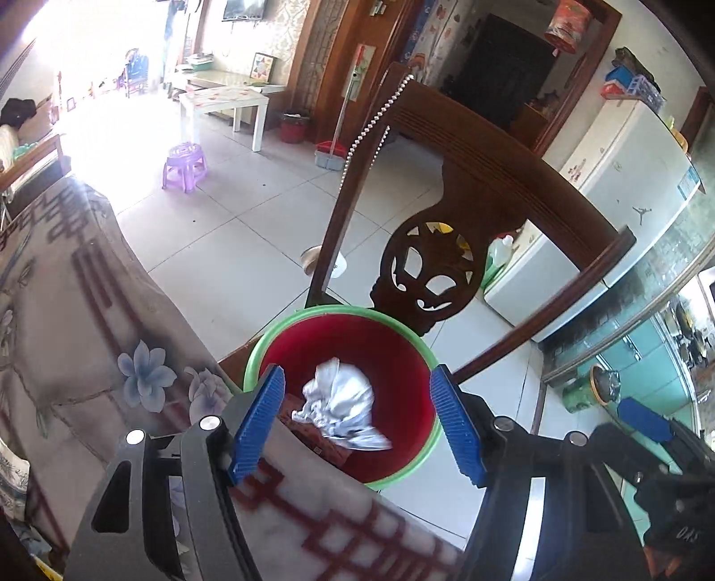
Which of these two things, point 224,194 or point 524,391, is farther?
point 224,194

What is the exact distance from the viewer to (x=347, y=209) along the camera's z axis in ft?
1.424

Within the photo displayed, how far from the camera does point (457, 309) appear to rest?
16.76 inches

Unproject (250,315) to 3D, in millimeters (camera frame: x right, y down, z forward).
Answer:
(-424, 57, 1027)

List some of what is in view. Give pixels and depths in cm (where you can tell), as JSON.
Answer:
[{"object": "table", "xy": [90, 313]}, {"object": "red bin", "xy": [405, 353], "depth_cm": 38.4}, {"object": "crumpled silvery wrapper", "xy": [340, 409]}]

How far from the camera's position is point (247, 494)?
15.2cm

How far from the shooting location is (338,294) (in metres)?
1.214

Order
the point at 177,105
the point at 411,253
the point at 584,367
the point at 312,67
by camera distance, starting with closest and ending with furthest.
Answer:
1. the point at 411,253
2. the point at 584,367
3. the point at 312,67
4. the point at 177,105

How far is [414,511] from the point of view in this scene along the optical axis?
0.764 m

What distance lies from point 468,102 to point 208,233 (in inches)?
129.58

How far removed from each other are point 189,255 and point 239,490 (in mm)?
1211

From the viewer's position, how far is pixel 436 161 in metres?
2.561

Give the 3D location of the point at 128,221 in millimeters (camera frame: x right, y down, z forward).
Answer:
(-1258, -437, 1063)

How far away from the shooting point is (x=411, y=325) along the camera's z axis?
49.0 centimetres

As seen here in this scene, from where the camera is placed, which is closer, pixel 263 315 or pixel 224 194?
pixel 263 315

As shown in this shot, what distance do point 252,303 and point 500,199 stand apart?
3.218ft

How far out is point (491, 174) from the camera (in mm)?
305

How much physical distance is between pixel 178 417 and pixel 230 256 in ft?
3.686
